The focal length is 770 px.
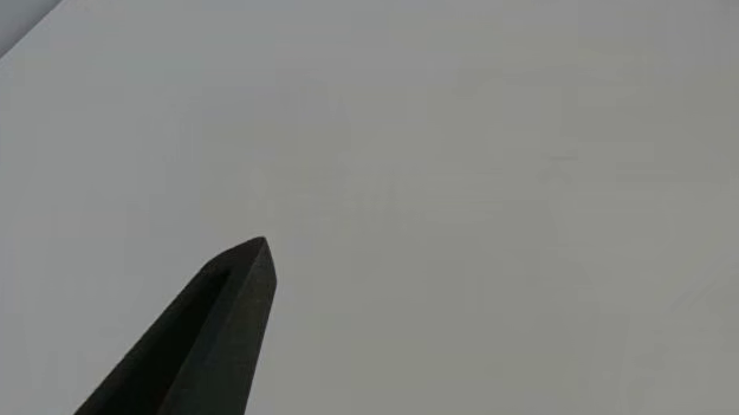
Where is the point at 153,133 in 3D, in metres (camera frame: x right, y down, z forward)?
(-0.098, -0.033, 0.390)

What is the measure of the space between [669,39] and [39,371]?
0.36 m

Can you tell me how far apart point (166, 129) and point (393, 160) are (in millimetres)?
114

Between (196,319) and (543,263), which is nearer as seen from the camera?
(196,319)

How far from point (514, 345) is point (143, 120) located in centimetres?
23.2

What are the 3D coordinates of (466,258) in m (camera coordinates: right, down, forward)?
(0.038, 0.020, 0.290)

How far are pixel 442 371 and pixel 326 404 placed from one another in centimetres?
3.8

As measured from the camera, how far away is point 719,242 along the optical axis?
281 mm

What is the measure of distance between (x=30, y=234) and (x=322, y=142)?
0.409ft

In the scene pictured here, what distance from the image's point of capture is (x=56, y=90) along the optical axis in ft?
1.41

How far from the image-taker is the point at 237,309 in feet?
0.39

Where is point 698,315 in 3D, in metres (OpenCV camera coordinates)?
(0.115, 0.037, 0.250)

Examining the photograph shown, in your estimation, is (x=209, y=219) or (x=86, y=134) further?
(x=86, y=134)

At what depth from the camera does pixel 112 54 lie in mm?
461

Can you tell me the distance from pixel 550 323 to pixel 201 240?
141 millimetres

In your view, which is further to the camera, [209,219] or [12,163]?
[12,163]

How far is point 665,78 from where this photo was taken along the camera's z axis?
0.39 m

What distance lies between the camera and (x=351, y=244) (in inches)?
11.96

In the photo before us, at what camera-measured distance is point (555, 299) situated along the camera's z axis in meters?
0.27

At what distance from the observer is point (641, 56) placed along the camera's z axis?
41.6 centimetres

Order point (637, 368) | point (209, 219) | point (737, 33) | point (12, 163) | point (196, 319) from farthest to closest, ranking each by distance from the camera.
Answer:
point (737, 33)
point (12, 163)
point (209, 219)
point (637, 368)
point (196, 319)

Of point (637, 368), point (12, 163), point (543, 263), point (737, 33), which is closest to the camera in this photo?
point (637, 368)

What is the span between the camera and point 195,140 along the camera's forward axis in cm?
38.0
